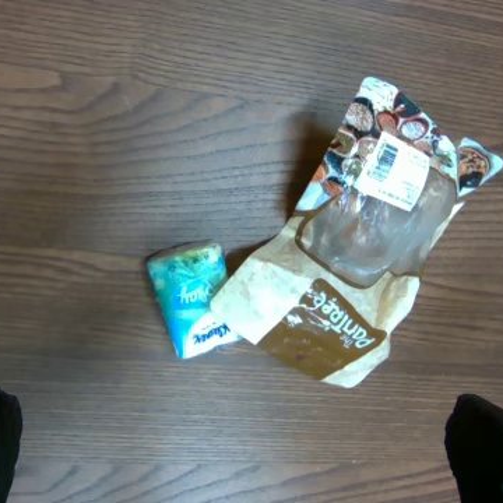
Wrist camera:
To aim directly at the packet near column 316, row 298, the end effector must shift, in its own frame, down.
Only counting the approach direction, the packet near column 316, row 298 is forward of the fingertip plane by 19.0 cm.
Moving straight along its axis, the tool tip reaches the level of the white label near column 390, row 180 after 21.6 cm.
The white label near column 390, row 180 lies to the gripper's right.
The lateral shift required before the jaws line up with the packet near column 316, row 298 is 5.8 cm to the right.
